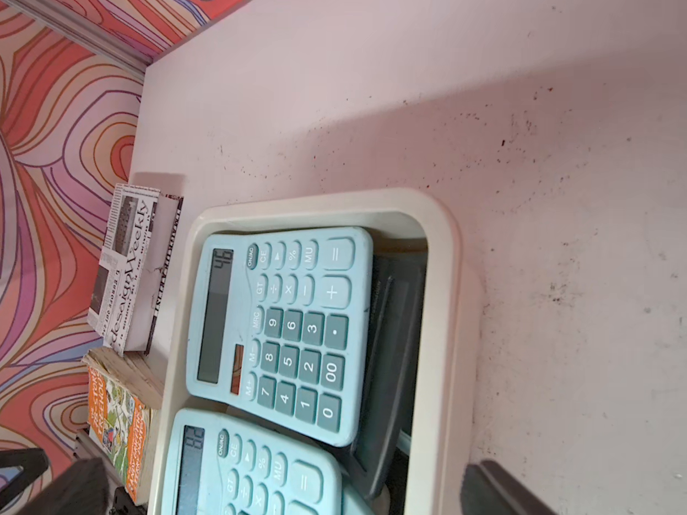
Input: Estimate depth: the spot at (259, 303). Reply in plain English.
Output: The distance from the camera to the spot at (259, 303) is 10.4 inches.
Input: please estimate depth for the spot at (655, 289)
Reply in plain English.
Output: The range from the camera to the spot at (655, 289) is 10.0 inches.
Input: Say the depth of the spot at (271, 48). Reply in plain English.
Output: Seen from the camera, the spot at (271, 48) lies at a depth of 20.0 inches.
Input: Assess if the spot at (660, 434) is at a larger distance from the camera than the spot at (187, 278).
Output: nope
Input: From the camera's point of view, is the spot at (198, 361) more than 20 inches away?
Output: nope
